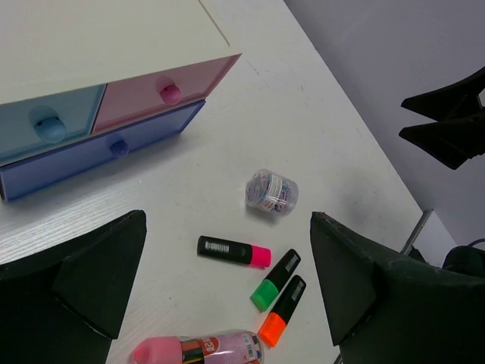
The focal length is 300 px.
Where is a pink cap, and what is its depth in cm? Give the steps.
Pixel: (155, 350)
Opposite edges: (133, 350), (181, 350)
Size in the image = 181 - 133 = 48 px
True size: about 4.6 cm
Distance from the camera = focal length * true size / size in the image = 300 * 4.6 / 48 = 28.8 cm
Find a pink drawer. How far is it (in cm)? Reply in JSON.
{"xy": [135, 98], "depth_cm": 25.7}
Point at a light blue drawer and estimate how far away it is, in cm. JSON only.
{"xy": [34, 124], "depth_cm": 20.6}
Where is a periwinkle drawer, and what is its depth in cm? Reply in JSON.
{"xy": [26, 176], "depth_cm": 25.8}
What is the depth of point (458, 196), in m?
0.716
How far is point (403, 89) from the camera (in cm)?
70.9
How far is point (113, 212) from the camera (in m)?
0.335
